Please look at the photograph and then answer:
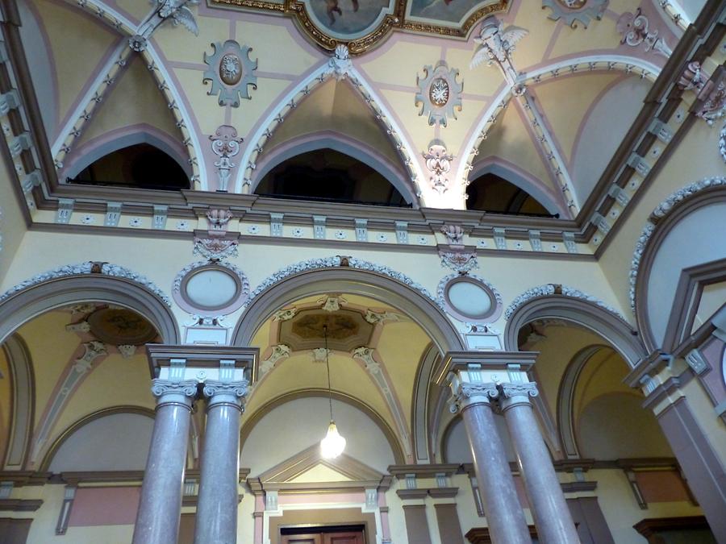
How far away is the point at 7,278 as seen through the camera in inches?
240

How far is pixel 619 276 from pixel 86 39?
7.88m

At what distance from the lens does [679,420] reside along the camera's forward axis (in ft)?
21.2

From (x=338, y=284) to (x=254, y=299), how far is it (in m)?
1.16

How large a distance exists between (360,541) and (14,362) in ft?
19.0

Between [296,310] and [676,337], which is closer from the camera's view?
[676,337]

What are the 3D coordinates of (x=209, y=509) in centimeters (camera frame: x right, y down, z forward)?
(-137, 212, 497)

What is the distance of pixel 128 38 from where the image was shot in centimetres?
762

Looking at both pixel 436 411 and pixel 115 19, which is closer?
pixel 115 19

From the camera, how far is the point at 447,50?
870cm

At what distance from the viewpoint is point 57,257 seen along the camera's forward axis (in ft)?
21.2

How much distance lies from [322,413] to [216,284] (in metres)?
4.19

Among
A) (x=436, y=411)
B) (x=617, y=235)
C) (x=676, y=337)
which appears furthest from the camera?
(x=436, y=411)

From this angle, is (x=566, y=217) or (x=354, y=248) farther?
(x=566, y=217)

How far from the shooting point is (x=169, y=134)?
8.22m

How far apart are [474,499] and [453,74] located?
22.4 ft

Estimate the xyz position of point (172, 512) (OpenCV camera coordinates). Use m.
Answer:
(-1.67, 2.11, 4.89)

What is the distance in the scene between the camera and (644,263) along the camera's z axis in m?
7.27

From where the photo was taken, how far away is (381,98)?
8688 mm

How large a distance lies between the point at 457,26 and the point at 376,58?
4.39 ft

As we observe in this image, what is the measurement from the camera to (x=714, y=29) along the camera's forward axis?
6086 mm

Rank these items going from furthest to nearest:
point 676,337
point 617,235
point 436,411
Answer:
point 436,411 → point 617,235 → point 676,337

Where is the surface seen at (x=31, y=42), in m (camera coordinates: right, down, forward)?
(-3.99, -2.77, 6.73)
